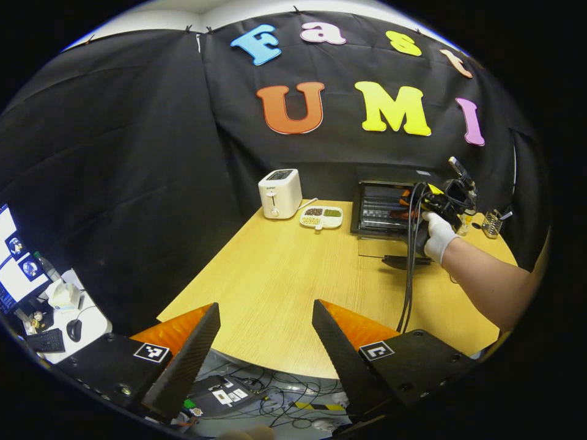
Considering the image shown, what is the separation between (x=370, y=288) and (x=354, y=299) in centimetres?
5.4

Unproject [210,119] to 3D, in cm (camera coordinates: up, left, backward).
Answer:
(53.1, 36.4, -72.5)

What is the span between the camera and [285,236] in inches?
25.50

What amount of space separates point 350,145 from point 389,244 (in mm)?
525

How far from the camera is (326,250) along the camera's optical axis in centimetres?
56.3

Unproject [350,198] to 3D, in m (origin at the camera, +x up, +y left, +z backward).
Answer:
(0.117, -0.279, -0.926)

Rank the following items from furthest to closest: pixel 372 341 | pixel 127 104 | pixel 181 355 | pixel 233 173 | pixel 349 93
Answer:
pixel 233 173 > pixel 349 93 > pixel 127 104 > pixel 372 341 > pixel 181 355

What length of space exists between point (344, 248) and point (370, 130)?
614 mm

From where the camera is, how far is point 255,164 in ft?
3.01

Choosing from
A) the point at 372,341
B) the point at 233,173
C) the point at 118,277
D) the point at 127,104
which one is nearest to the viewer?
the point at 372,341

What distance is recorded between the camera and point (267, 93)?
0.72 m

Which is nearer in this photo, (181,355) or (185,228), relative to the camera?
(181,355)

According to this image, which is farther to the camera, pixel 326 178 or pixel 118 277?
pixel 326 178

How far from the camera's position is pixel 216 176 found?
84.9cm

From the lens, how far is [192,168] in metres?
0.73

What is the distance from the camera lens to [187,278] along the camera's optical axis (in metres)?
0.83

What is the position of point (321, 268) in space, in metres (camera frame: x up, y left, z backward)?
(-0.143, -0.075, -0.495)

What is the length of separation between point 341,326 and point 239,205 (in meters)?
0.98

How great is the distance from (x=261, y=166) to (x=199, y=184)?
1.028ft

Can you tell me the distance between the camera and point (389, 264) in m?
0.43

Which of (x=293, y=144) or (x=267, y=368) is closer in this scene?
(x=267, y=368)

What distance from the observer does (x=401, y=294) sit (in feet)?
1.25

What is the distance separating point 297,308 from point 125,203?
2.332 feet
